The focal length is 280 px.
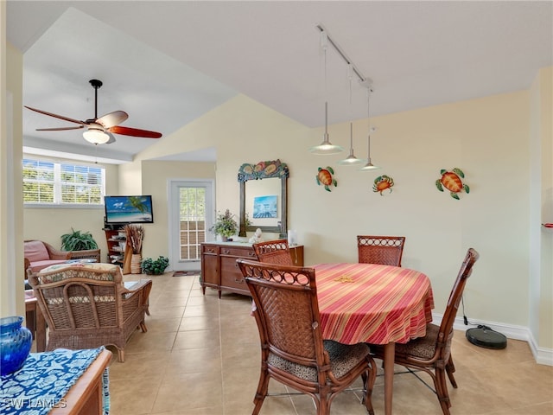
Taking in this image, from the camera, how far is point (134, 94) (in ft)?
13.4

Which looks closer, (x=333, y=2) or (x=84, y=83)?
(x=333, y=2)

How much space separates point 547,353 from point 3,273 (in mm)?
4255

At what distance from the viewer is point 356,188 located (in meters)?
3.76

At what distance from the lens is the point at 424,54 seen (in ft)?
7.32

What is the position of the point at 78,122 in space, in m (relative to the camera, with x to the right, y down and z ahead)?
(-2.15, -0.92, 3.06)

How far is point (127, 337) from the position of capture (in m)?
2.60

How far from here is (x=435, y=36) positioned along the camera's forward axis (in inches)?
79.1

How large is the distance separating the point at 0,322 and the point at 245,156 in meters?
4.10

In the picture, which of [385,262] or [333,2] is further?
[385,262]

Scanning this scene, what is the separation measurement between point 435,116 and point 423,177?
71 cm

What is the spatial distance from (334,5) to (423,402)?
2655mm

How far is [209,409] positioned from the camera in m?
1.89

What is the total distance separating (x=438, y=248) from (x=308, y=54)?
254 centimetres

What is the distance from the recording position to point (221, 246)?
4.30 m

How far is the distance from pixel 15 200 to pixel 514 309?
4.57m

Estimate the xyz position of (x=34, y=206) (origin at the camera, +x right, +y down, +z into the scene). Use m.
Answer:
(-4.73, -0.03, 5.54)

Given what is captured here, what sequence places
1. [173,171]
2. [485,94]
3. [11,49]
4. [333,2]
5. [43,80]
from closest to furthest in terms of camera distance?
[333,2] → [11,49] → [485,94] → [43,80] → [173,171]

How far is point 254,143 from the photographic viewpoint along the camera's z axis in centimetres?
471

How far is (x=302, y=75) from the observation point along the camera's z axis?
258cm

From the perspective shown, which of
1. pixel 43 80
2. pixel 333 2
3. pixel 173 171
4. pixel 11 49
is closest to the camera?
pixel 333 2

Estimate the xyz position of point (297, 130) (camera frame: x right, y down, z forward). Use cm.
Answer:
(32, -116, 424)

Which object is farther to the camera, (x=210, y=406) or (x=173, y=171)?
(x=173, y=171)
